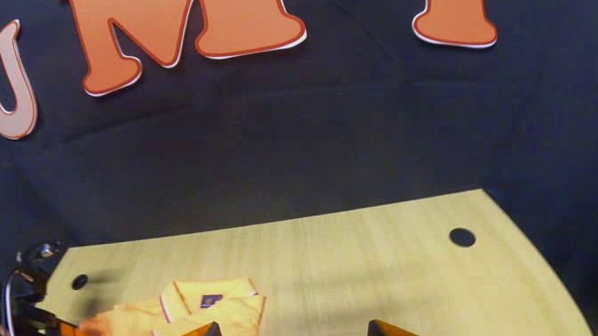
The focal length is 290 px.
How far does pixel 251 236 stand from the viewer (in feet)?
1.867

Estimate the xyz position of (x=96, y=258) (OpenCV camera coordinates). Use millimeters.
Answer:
(-524, 242, 560)

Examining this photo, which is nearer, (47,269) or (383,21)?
(383,21)

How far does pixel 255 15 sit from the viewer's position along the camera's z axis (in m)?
0.331

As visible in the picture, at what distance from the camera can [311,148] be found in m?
0.482

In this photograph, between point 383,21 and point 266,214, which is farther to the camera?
point 266,214

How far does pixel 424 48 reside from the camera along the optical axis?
1.187ft

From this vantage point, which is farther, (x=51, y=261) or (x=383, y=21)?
(x=51, y=261)

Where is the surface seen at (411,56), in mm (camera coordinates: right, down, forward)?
(165, -195, 372)

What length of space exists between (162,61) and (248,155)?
0.232m

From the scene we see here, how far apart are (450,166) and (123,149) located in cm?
62.6

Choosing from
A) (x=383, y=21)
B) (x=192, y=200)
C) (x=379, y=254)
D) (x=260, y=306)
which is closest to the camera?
(x=383, y=21)

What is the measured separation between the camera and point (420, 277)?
1.299 ft

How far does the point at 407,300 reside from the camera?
35.8 cm

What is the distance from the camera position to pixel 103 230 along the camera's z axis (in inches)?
22.91

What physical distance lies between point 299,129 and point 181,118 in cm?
19.2

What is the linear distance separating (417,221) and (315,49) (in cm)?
40.4

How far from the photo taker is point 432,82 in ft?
1.311

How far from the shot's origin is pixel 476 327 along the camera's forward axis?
0.280 m

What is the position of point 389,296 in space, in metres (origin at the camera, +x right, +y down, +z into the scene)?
(0.140, 0.214, 0.372)

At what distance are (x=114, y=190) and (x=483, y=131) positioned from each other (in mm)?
751

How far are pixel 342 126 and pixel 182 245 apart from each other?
441mm

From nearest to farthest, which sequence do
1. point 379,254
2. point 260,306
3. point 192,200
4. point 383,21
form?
point 383,21, point 260,306, point 379,254, point 192,200
